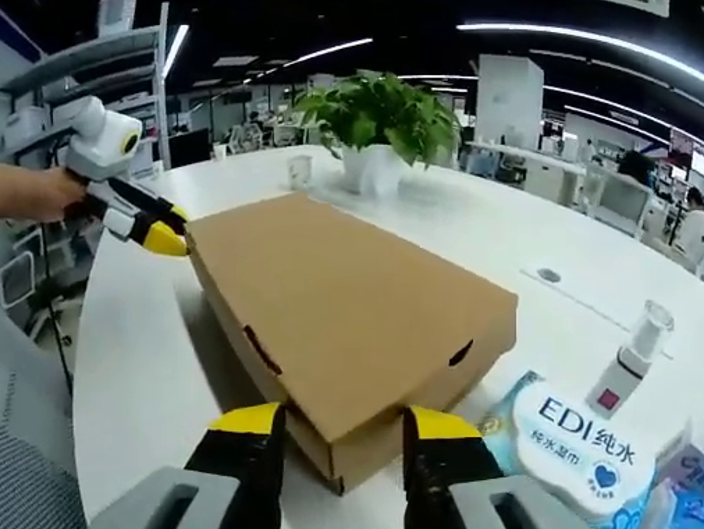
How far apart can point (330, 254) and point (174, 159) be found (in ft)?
8.264

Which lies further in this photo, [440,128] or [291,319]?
[440,128]

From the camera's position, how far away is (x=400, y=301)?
15.7 centimetres

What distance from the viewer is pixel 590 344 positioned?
247 mm

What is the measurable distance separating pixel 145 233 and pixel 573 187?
348.1 centimetres

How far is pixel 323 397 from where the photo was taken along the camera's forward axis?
0.105 metres

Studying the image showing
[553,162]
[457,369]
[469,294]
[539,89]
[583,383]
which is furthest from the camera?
[539,89]

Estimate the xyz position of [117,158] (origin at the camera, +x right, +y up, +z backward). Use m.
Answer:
(-0.241, 0.113, -0.218)

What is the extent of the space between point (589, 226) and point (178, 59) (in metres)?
6.320

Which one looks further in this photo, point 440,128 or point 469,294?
point 440,128

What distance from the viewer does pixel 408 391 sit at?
107 mm

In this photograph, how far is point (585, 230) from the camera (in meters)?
0.592

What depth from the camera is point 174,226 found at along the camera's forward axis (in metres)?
0.294

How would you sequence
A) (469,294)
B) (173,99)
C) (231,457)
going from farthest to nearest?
1. (173,99)
2. (469,294)
3. (231,457)

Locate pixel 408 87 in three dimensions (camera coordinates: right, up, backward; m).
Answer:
(0.128, 0.397, -0.564)

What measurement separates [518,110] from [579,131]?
1.579 metres

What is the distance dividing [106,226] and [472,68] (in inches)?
249.20

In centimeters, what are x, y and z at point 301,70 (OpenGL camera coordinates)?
(-109.1, 430.8, -542.0)

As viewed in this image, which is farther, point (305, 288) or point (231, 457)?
point (305, 288)

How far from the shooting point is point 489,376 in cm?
22.6

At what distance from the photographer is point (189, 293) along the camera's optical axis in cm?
32.6

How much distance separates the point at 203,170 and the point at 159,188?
0.274m

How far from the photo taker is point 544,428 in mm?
113
